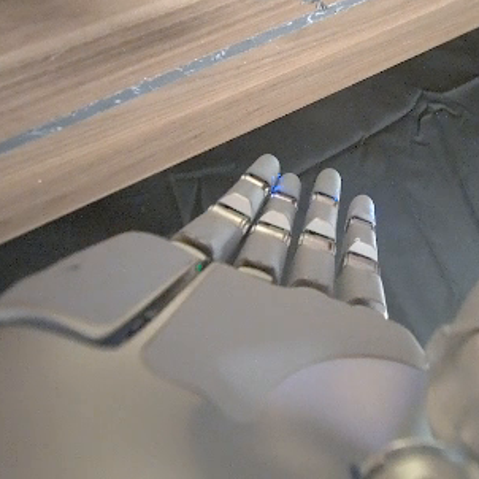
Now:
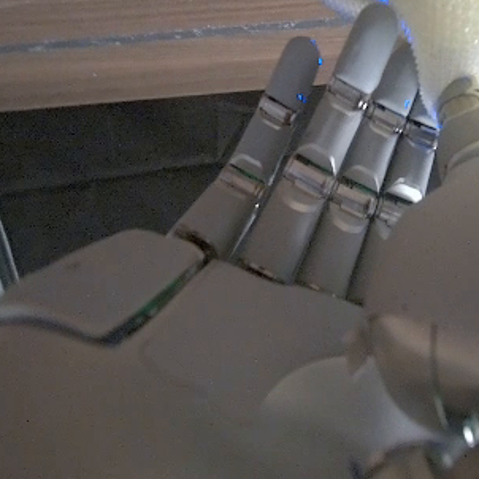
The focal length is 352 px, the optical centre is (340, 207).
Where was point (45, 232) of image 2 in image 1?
hidden
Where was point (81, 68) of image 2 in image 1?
[25, 176]
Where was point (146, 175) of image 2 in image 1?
hidden
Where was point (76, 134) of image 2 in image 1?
[31, 263]
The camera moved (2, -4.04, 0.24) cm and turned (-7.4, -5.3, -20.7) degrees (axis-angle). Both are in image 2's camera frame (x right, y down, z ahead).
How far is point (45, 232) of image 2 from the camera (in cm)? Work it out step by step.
Match in image 1: hidden, so can't triangulate
Estimated depth ≈ 54.5 cm
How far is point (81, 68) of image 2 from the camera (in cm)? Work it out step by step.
Match in image 1: (25, 176)
Lens distortion: small, but non-square pixels can throw off triangulation
Estimated depth ≈ 31.9 cm
